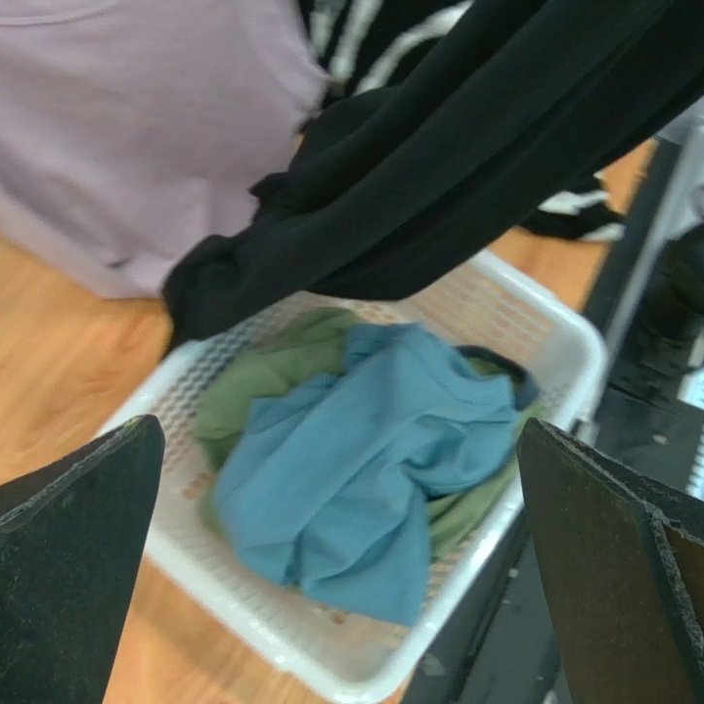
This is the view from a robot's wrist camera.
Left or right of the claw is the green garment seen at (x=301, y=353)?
left

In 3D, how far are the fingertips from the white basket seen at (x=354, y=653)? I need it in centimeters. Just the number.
29.9

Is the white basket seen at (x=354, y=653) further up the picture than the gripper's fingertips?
no

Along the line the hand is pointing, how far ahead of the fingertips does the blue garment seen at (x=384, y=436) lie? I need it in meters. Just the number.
0.138

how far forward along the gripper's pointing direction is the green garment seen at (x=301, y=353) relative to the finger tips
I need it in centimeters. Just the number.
20.4

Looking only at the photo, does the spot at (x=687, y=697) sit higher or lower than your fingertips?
lower

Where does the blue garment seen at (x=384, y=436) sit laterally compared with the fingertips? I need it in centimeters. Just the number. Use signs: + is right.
2.6

